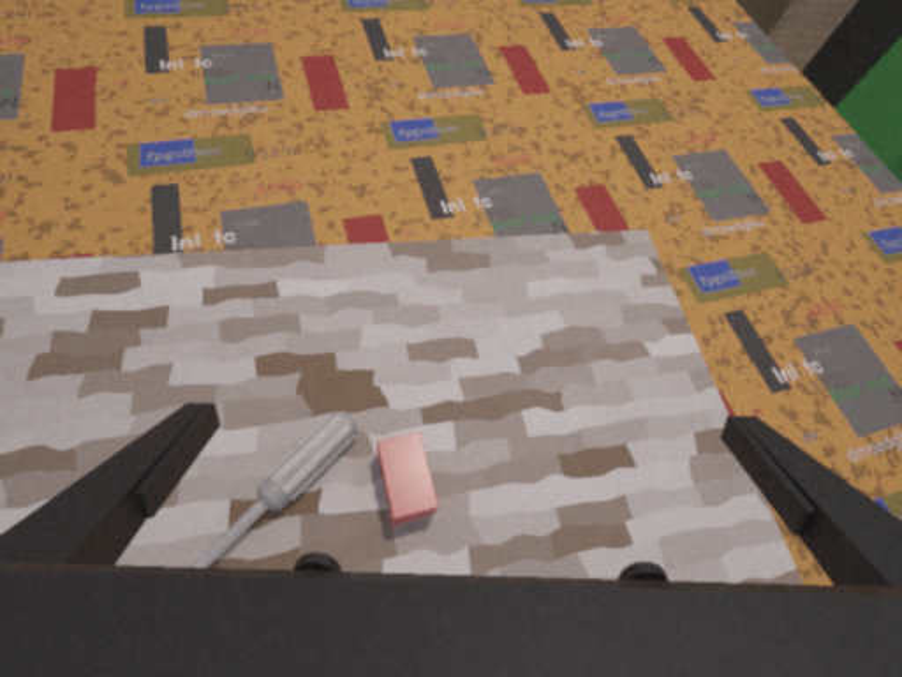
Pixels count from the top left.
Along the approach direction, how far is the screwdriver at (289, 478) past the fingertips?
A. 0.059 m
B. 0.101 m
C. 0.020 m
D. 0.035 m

B

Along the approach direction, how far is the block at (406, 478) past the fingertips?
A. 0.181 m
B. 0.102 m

B

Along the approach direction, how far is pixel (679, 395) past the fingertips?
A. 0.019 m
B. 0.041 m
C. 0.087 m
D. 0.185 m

D

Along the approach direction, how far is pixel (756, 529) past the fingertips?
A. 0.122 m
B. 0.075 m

A

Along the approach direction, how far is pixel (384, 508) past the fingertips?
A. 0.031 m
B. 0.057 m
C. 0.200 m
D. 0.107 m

D

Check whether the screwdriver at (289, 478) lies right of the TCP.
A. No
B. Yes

A

